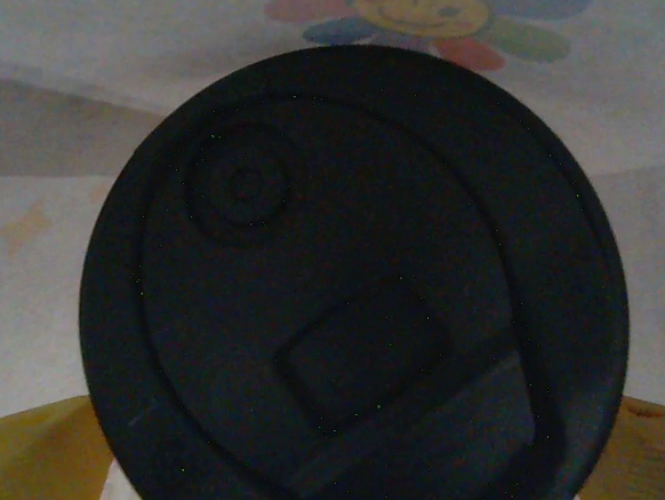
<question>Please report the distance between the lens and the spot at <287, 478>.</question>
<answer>61 millimetres.</answer>
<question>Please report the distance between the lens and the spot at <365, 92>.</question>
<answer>72 millimetres.</answer>
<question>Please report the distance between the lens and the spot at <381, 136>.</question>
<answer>70 millimetres.</answer>
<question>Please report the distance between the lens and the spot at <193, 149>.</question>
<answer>73 millimetres.</answer>
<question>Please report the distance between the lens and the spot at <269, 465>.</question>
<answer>62 millimetres.</answer>
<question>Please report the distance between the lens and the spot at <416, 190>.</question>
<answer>68 millimetres.</answer>
